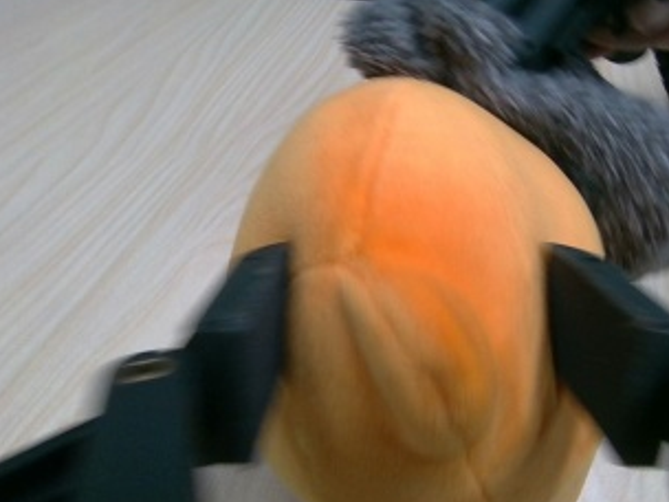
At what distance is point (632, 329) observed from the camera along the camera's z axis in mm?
67

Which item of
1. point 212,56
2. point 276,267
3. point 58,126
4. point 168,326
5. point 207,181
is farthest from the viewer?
point 212,56

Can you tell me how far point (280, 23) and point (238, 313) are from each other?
0.404m

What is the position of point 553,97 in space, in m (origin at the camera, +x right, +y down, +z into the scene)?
(0.065, -0.045, 0.135)

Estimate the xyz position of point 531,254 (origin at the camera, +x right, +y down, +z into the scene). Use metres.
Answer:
(0.040, 0.001, 0.093)

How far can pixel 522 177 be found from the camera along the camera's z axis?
3.95 inches

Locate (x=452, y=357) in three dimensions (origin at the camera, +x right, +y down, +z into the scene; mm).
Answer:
(22, 19, 86)

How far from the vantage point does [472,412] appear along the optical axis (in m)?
0.087

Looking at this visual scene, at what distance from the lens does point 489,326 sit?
0.287 feet

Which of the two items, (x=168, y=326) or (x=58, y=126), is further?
(x=58, y=126)

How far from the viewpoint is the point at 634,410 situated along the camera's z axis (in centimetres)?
6.8

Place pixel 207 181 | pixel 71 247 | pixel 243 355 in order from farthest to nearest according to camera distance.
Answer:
1. pixel 207 181
2. pixel 71 247
3. pixel 243 355

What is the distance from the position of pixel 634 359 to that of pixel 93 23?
47.4cm

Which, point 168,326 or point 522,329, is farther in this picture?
point 168,326

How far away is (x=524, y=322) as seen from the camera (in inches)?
3.52

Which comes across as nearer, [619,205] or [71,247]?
[619,205]

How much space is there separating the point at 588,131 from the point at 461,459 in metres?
0.098

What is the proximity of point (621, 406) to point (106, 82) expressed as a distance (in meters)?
0.372

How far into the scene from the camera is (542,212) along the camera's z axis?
10.0 cm

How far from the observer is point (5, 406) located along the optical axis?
18.6cm

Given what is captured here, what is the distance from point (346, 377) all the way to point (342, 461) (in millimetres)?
17

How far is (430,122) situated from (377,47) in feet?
0.181

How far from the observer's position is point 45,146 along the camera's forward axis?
0.972ft
